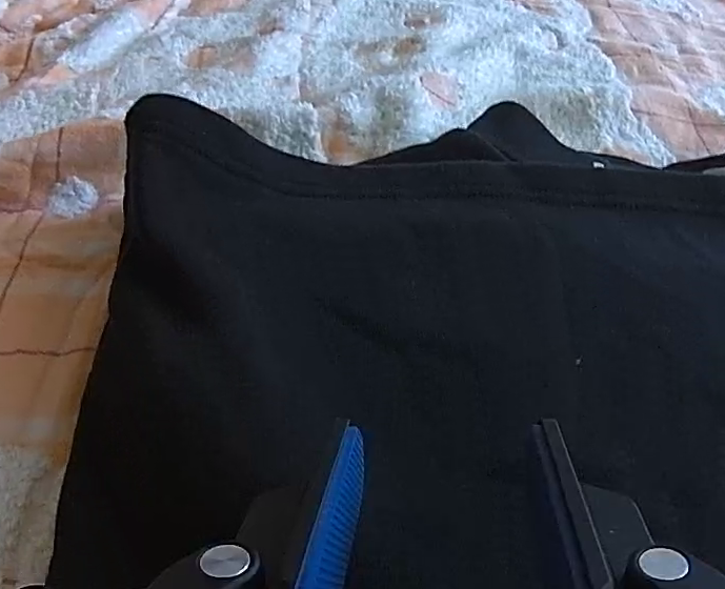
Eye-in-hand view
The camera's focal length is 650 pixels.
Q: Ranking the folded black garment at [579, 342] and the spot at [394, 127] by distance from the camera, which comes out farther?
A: spot at [394, 127]
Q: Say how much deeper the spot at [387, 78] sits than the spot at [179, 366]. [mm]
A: 146
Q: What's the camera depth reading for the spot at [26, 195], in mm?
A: 244
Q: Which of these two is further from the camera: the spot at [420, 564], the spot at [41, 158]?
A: spot at [41, 158]
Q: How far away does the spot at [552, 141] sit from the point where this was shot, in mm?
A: 263
